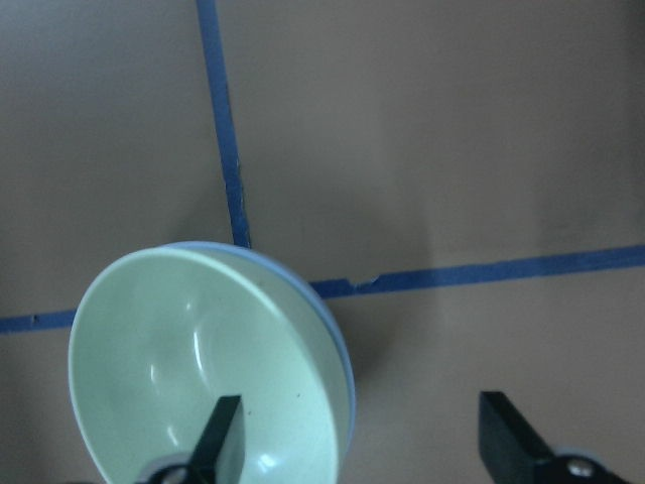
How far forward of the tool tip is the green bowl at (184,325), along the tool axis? I'd say 0.094 m.
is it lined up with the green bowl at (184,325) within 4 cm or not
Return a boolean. false
